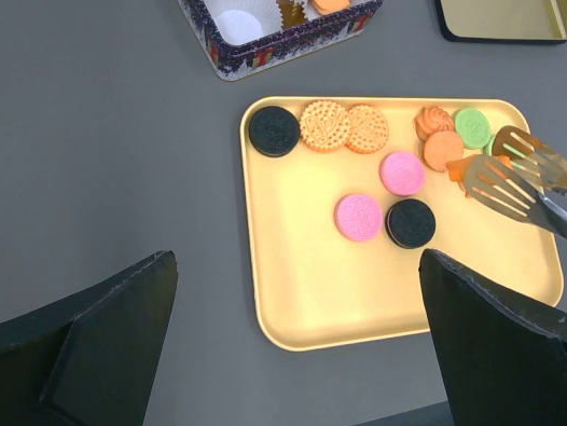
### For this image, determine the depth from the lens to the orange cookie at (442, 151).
about 15.9 inches

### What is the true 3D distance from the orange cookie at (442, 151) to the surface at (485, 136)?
about 2.4 inches

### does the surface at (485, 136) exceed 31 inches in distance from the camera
no

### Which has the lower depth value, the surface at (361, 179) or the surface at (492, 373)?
the surface at (492, 373)

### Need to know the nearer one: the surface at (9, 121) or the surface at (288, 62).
the surface at (9, 121)

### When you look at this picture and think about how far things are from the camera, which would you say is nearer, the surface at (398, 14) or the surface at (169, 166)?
the surface at (169, 166)

